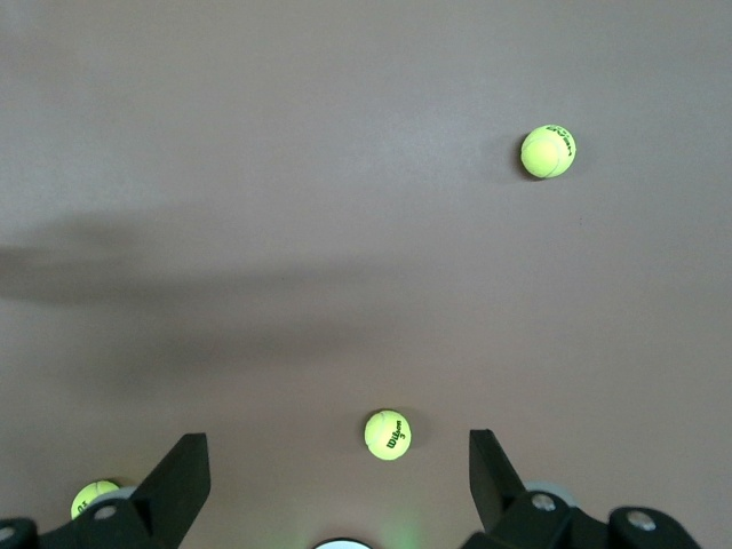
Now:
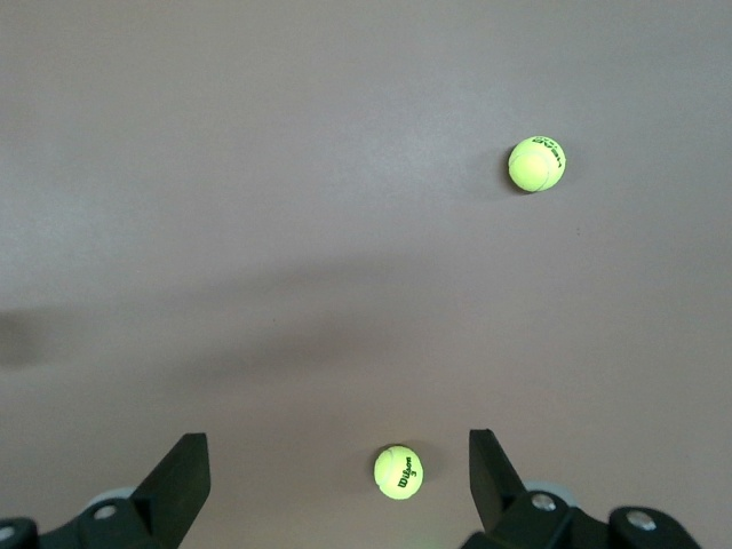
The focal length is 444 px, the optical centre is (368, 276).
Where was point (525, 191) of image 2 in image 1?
[534, 177]
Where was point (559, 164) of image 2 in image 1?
[570, 152]
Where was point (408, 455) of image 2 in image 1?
[399, 419]
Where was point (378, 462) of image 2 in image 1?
[369, 423]
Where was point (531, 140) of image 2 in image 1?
[545, 127]
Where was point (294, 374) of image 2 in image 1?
[297, 333]
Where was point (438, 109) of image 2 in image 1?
[460, 90]
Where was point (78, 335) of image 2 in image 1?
[93, 276]
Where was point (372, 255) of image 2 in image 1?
[382, 225]
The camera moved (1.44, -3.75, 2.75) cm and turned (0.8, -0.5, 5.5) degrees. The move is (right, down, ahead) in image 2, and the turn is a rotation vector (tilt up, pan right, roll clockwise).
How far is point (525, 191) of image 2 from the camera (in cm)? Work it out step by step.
Match in image 1: (534, 177)
Lens distortion: small
With the camera's turn undone = (534, 177) rotated by (-0.8, 0.5, -5.5) degrees = (528, 168)
Shift in y = 168 − 191 = -23 px
Pixels from centre = 168 − 276 = -108 px
Depth = (focal length × move down − pixels from centre × move ahead) / shift = (444 × (-3.75) − (-108) × 2.75) / (-23) = (-1665 − (-297)) / (-23) = -1368 / (-23) = 59.5 cm
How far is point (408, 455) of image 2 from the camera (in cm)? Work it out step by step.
Match in image 1: (399, 419)
Lens distortion: small
With the camera's turn undone = (399, 419) rotated by (-0.8, 0.5, -5.5) degrees = (417, 422)
Shift in y = 422 − 455 = -33 px
Pixels from centre = 422 − 276 = 146 px
Depth = (focal length × move down − pixels from centre × move ahead) / shift = (444 × (-3.75) − 146 × 2.75) / (-33) = (-1665 − 401.5) / (-33) = -2066.5 / (-33) = 62.6 cm
